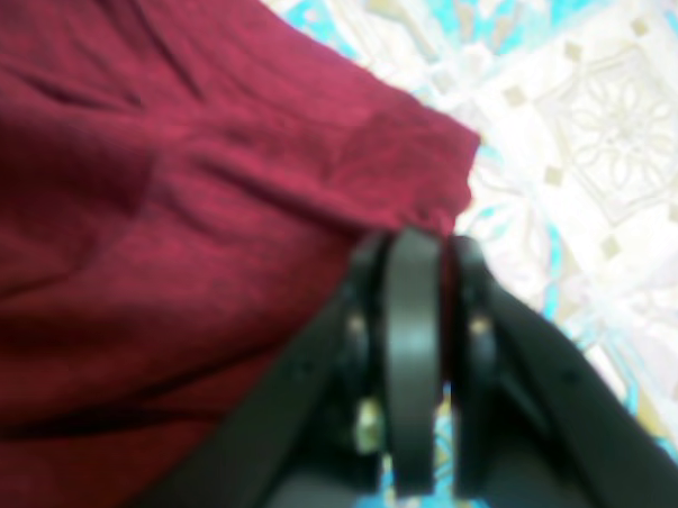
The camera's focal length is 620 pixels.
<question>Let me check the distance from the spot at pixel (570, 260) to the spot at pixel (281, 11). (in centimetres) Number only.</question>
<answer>13</answer>
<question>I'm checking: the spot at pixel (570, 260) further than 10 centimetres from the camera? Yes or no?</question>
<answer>Yes</answer>
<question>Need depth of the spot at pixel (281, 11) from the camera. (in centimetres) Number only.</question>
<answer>22</answer>
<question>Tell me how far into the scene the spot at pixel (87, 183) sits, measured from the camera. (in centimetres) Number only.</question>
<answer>17</answer>
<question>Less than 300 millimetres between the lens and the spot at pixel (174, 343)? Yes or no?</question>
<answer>Yes</answer>
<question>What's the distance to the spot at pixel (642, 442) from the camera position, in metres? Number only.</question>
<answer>0.06</answer>
